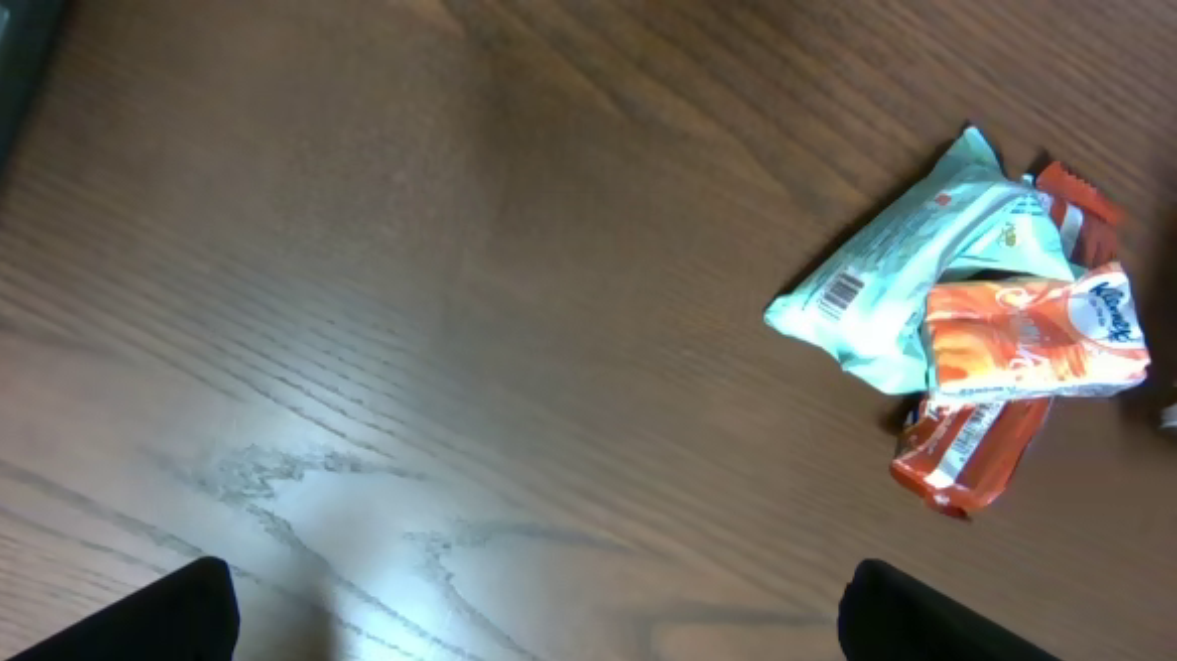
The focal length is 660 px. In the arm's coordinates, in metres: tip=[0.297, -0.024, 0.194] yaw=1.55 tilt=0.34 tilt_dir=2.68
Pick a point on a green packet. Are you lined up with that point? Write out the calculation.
Green packet: pixel (968, 224)
Spot straight below the gripper: (468, 369)
Gap right in the image ≈ 0.199 m
Gap up in the image ≈ 0.065 m
Image right, in the arm's axes = (cos(yaw), sin(yaw)) = (cos(1.55), sin(1.55)) = (0.021, 1.000)
Image up, in the arm's axes = (-sin(yaw), cos(yaw)) = (-1.000, 0.021)
Move = gap right × image right + gap up × image up = 0.199 × (0.021, 1.000) + 0.065 × (-1.000, 0.021) = (-0.061, 0.200) m
Goal = tip + move = (0.297, -0.024) + (-0.061, 0.200) = (0.236, 0.176) m
Length of the move = √((-0.061)² + 0.200²) = 0.209 m
Lined up (within 0.02 m)? 0.209 ≥ 0.02, so no
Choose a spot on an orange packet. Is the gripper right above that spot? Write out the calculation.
Orange packet: pixel (964, 444)
Spot straight below the gripper: (468, 369)
Gap right in the image ≈ 0.224 m
Gap up in the image ≈ -0.032 m
Image right, in the arm's axes = (cos(yaw), sin(yaw)) = (cos(1.55), sin(1.55)) = (0.021, 1.000)
Image up, in the arm's axes = (-sin(yaw), cos(yaw)) = (-1.000, 0.021)
Move = gap right × image right + gap up × image up = 0.224 × (0.021, 1.000) + (-0.032) × (-1.000, 0.021) = (0.037, 0.223) m
Goal = tip + move = (0.297, -0.024) + (0.037, 0.223) = (0.334, 0.199) m
Length of the move = √(0.037² + 0.223²) = 0.226 m
Lined up (within 0.02 m)? 0.226 ≥ 0.02, so no
